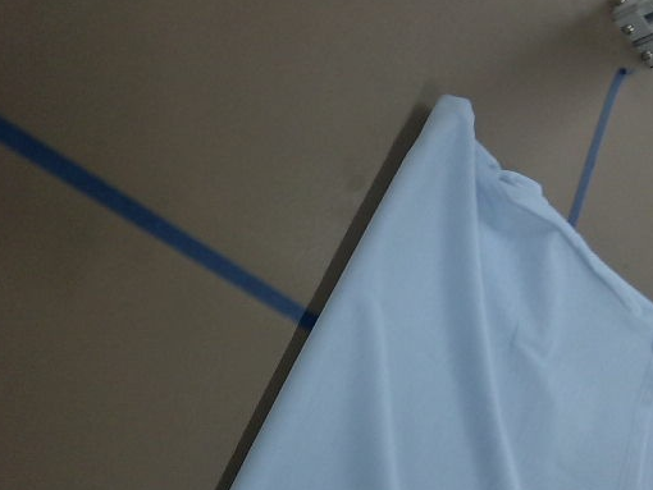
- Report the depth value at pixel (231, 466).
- Roughly 0.280 m from the viewpoint.
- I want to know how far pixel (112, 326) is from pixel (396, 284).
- Straight line: 0.159 m.
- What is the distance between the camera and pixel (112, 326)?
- Roughly 0.261 m from the viewpoint.
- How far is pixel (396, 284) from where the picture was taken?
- The depth is 0.346 m.
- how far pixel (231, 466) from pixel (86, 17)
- About 0.215 m.
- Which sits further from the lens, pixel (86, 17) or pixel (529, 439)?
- Pixel (529, 439) is further.
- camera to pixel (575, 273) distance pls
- It's 0.437 m away.
